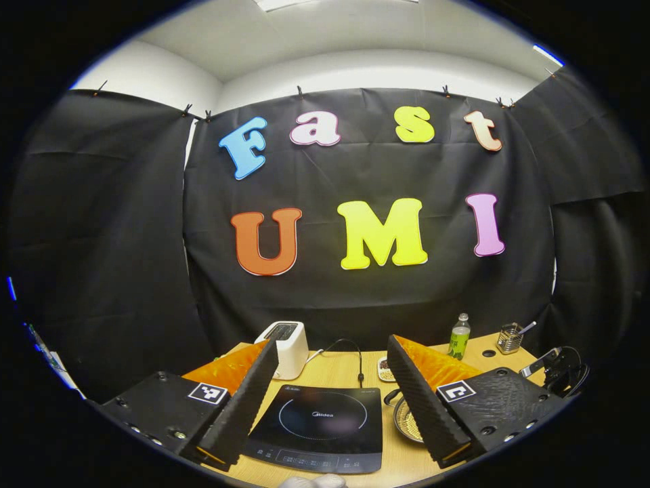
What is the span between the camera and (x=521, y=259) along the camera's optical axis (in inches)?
24.55

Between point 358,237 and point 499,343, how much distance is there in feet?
2.31

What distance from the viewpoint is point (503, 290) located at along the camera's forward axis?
657mm

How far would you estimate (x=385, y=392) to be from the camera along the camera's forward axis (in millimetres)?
441

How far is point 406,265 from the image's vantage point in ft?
2.47

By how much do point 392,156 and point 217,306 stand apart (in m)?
1.02

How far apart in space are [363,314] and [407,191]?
1.814ft

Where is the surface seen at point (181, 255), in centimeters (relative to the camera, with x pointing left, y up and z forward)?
(63.3, -5.2, 79.9)

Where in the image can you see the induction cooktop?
(317,427)

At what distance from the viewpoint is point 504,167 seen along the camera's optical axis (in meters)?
0.64

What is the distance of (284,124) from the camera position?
82.2 centimetres

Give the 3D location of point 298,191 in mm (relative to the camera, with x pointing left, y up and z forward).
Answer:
(103, 232, 817)

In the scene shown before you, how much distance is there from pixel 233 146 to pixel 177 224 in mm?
474

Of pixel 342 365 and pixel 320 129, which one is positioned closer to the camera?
pixel 342 365

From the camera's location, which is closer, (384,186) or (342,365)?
(342,365)

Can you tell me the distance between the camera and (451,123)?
0.70m

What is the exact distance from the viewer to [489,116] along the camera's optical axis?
0.64 meters

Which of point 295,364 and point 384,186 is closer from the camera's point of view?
point 295,364
